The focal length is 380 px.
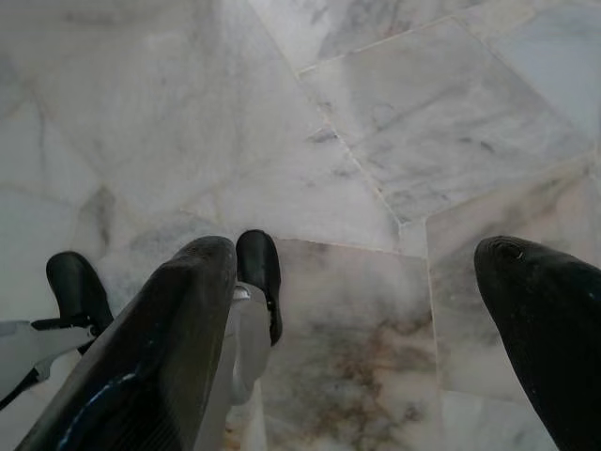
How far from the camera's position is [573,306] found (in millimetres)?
65

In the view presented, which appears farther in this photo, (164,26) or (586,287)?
(164,26)

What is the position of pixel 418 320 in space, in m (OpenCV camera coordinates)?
(0.200, 0.165, 0.628)

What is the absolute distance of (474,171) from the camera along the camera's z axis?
644mm

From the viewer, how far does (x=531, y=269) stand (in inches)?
2.96

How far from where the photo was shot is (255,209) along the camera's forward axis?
0.658 m

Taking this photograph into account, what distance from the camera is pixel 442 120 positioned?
0.642 meters

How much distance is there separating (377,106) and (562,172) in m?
0.328

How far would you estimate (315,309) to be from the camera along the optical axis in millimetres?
634

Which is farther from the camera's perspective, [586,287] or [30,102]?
[30,102]

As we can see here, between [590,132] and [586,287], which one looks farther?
[590,132]

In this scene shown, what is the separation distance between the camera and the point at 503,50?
64.0 cm

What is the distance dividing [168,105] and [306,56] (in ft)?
0.845

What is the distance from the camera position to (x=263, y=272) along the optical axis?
0.609 metres

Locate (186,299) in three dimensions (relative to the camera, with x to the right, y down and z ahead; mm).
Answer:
(-20, 14, 67)

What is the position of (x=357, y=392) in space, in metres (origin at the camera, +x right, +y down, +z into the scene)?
(0.099, 0.286, 0.634)

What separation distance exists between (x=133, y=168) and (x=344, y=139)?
1.215 feet

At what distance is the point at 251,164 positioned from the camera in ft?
2.191

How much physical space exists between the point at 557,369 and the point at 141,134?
0.695 m

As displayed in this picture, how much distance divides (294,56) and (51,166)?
1.526 feet

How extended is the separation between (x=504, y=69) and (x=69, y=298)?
0.803m
